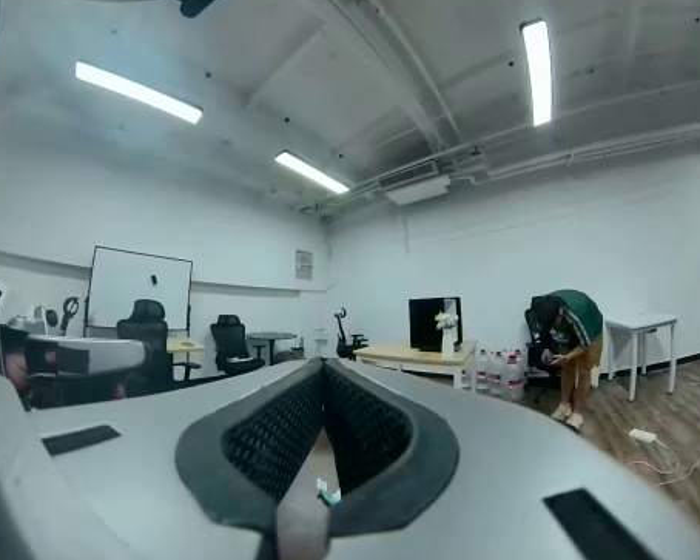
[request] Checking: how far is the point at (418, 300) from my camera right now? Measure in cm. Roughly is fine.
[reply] It's roughly 219 cm from the lens.
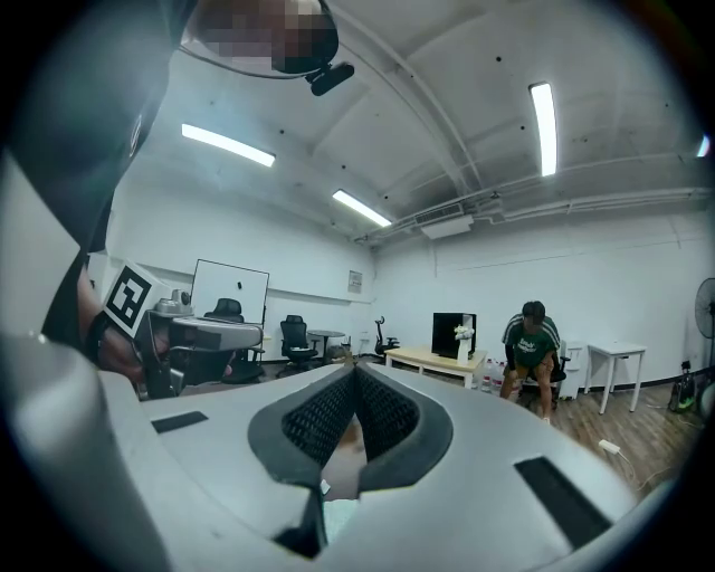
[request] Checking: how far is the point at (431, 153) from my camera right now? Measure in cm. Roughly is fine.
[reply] It's roughly 197 cm from the lens.
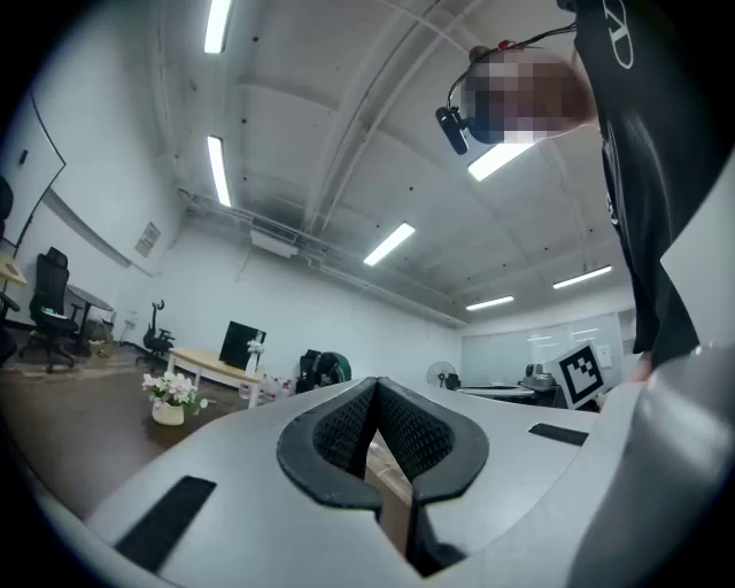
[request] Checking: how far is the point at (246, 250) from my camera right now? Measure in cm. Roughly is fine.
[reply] It's roughly 324 cm from the lens.
